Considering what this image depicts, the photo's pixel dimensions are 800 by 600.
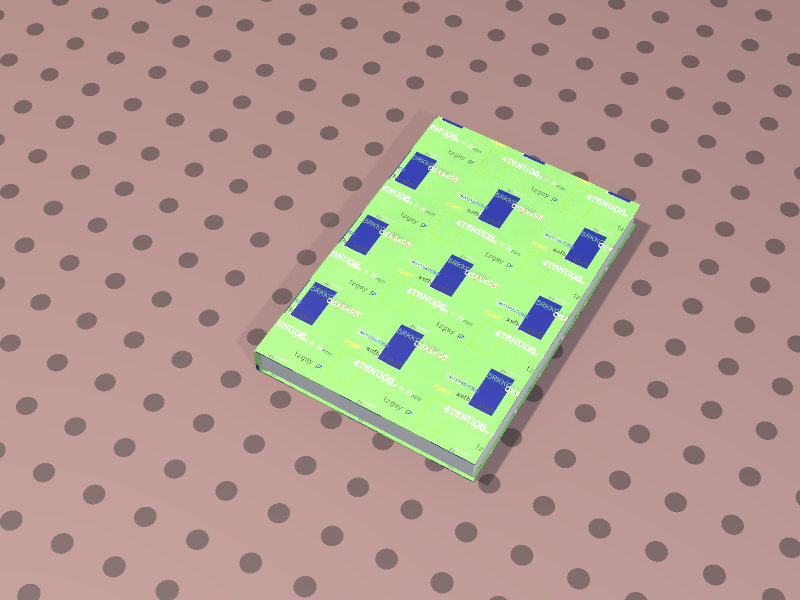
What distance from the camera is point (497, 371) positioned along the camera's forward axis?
0.765 metres

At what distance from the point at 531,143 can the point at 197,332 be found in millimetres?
237

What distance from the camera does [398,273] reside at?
0.801m

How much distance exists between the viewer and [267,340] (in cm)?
77.5

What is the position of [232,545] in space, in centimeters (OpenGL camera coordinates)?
(-8.4, -12.3, -72.7)

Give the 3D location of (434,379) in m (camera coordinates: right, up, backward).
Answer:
(0.018, -0.042, -0.762)

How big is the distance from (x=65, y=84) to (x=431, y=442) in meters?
0.350

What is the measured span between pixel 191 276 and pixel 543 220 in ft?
0.664

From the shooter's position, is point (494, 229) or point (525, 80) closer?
point (494, 229)

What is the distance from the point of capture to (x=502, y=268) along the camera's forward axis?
2.637 feet

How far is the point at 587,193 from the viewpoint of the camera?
0.835 m

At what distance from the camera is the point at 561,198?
2.732ft

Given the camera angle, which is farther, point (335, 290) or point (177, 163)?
point (177, 163)

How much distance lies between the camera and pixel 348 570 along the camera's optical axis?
28.32 inches

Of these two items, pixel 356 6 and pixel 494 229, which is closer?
pixel 494 229

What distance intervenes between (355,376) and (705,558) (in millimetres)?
201

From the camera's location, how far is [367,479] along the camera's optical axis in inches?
29.48

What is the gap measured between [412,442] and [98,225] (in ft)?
0.767

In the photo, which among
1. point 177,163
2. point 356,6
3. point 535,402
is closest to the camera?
point 535,402

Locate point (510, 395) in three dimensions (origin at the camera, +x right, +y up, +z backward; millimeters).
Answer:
(58, -50, -756)

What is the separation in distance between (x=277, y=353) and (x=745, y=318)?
261 mm

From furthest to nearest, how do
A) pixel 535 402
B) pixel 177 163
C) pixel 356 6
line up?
pixel 356 6 → pixel 177 163 → pixel 535 402

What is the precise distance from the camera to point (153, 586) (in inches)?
28.11
